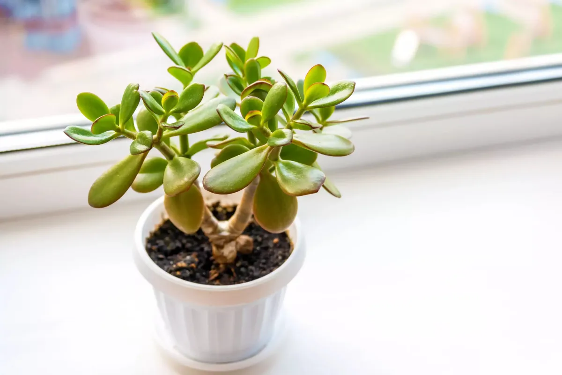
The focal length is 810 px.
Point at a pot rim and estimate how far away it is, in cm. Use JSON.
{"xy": [216, 290], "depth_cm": 56.0}
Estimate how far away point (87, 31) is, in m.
0.766
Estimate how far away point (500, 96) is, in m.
0.824
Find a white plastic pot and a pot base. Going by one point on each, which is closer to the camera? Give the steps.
White plastic pot: pixel (216, 304), depth ≈ 56.4 cm
Pot base: pixel (217, 366), depth ≈ 62.3 cm
Compare the depths: 56.4 < 62.3
Closer: white plastic pot
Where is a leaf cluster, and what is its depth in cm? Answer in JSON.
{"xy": [235, 157], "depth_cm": 50.5}
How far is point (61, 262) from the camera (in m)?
0.704
